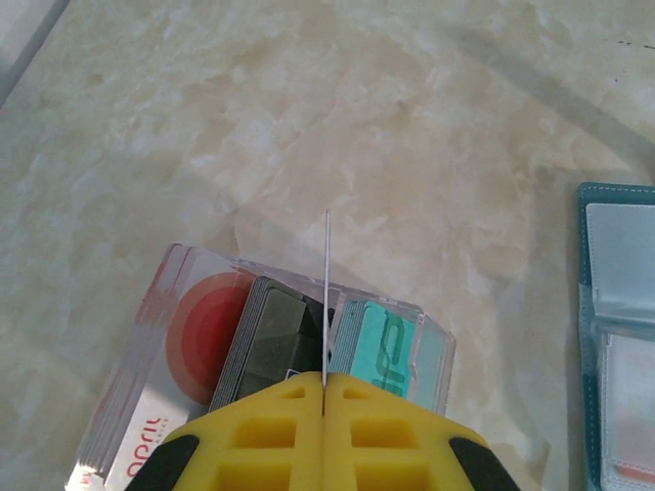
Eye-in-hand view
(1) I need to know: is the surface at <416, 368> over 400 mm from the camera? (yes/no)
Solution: no
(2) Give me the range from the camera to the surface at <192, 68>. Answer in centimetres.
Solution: 31.9 cm
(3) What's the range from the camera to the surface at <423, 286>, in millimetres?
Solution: 215 mm
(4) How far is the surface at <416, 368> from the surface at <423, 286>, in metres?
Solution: 0.054 m
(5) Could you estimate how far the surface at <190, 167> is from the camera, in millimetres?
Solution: 278 mm
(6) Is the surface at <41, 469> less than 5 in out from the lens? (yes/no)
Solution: no
